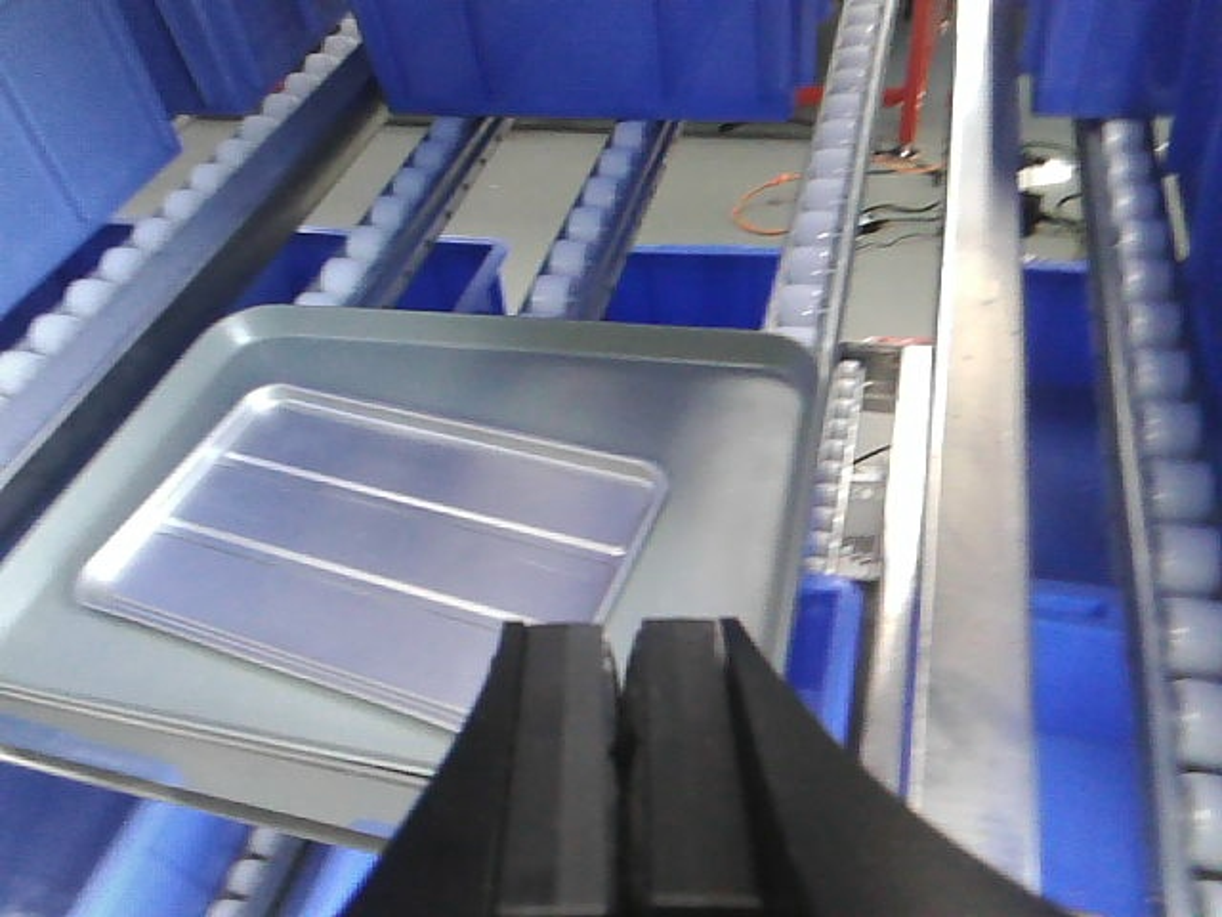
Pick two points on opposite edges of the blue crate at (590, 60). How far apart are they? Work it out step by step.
Physical size ≈ 31.8 cm
Endpoints: (373, 60), (812, 60)
Size in the image = 812 - 373 = 439 px
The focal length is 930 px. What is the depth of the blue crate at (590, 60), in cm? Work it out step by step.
Distance from the camera = focal length * physical size / size in the image = 930 * 31.8 / 439 = 67.4 cm
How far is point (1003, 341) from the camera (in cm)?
44.8
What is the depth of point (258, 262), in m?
0.61
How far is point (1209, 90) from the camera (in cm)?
47.7
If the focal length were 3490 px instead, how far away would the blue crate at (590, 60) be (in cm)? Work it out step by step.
Distance from the camera = focal length * physical size / size in the image = 3490 * 31.8 / 439 = 252.8 cm
